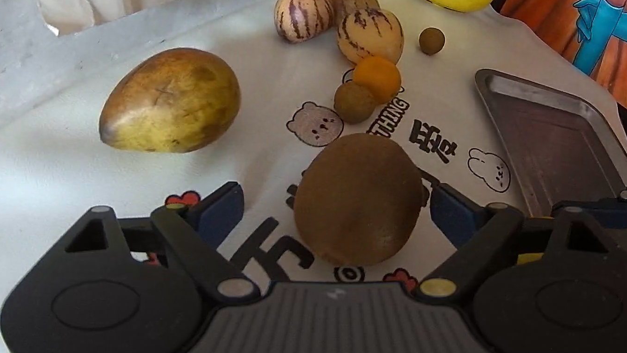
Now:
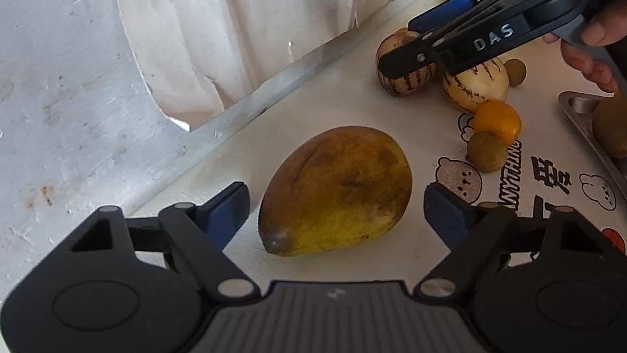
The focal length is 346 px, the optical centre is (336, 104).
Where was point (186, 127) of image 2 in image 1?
[56, 32]
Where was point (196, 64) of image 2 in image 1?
out of view
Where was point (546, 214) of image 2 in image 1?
hidden
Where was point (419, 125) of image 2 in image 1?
[299, 71]
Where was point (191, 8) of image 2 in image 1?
out of view
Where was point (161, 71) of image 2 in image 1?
out of view
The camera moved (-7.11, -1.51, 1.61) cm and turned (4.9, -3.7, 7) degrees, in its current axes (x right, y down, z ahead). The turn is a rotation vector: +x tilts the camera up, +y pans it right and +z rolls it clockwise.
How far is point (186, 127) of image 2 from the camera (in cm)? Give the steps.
Same point in image 1: (56, 32)
Lens distortion: too large to triangulate
Depth ≈ 11.2 cm
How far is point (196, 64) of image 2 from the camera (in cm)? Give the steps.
Same point in image 1: out of view, so can't triangulate
Depth ≈ 12.9 cm
